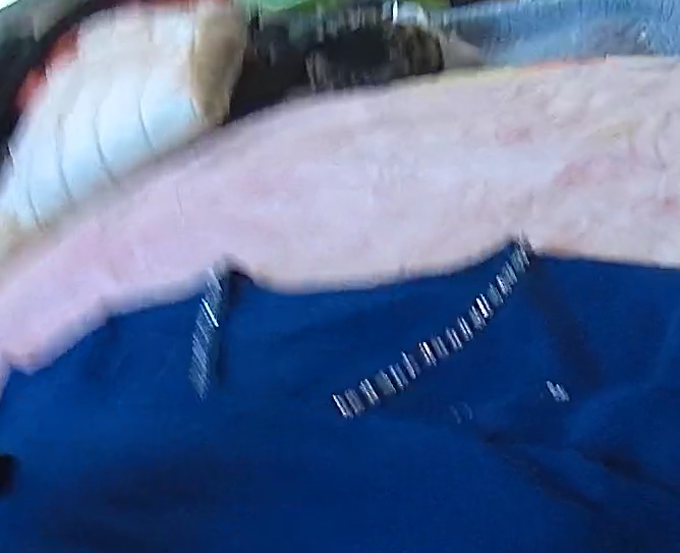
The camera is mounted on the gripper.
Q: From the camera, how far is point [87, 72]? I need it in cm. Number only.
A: 85.9
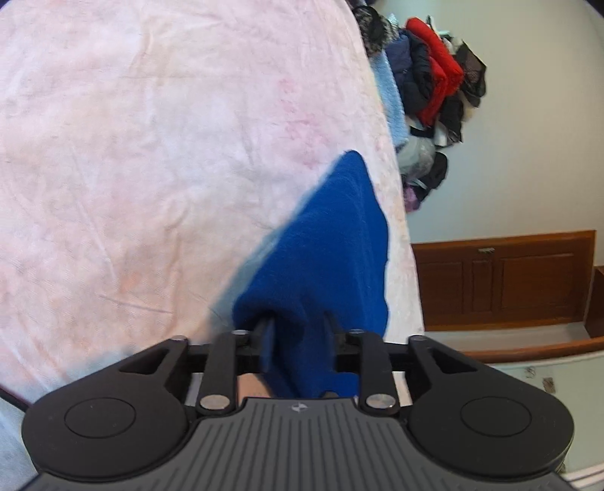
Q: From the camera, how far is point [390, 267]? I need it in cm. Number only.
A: 51.0
